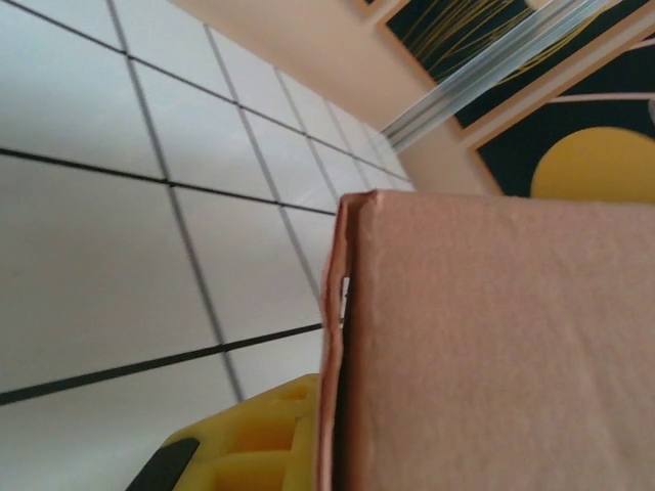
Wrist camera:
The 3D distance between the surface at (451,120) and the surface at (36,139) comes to 25.9 inches.
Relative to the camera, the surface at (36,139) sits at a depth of 7.1 inches.
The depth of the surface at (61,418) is 5.3 inches.
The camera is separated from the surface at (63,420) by 5.3 inches.
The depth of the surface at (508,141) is 26.0 inches.
